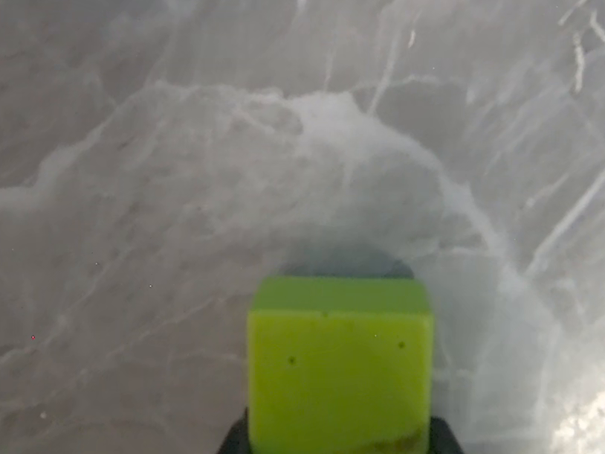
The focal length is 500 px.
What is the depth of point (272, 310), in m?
0.081
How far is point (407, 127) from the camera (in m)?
0.090
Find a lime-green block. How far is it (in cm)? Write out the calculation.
Pixel: (340, 336)
Edges: (251, 447), (426, 447)
Size in the image = 426 - 251 = 175 px
Physical size ~ 2.9 cm
Distance from the camera = focal length * physical size / size in the image = 500 * 2.9 / 175 = 8.3 cm
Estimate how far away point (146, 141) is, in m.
0.098
